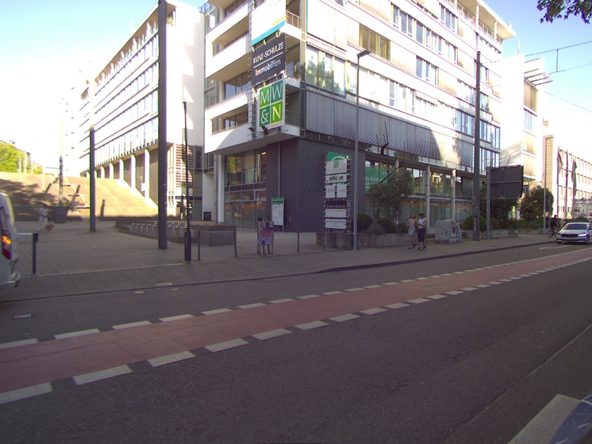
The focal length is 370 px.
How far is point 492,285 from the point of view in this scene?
28.1 feet

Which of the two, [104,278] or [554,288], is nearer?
[554,288]

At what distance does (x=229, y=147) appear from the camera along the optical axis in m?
29.5

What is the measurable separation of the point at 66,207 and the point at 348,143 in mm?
29483

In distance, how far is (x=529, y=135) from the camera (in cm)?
5303

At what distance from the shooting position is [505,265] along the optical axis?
12470mm

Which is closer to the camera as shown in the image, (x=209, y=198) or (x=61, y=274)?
(x=61, y=274)

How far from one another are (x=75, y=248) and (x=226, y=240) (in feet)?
19.5

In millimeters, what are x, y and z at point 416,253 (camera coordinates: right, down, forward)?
(5166, 1311, 15798)

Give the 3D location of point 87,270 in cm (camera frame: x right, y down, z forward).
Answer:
(-564, 126, 1000)

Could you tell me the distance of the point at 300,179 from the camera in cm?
2474

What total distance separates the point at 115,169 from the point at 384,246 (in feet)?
181

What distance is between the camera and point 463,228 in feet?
74.6

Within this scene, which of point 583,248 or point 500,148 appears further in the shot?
point 500,148

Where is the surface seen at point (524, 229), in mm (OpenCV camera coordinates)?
(21779, 709, 34921)

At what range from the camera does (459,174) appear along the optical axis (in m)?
44.4

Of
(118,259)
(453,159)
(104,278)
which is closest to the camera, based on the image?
(104,278)

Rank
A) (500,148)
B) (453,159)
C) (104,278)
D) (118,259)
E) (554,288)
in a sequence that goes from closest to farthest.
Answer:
(554,288)
(104,278)
(118,259)
(453,159)
(500,148)

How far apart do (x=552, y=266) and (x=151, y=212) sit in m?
38.9

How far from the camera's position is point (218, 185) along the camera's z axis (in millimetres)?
32605

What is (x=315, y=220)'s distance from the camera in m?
25.7

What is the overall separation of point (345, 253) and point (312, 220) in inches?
419

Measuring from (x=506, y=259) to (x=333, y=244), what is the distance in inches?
279
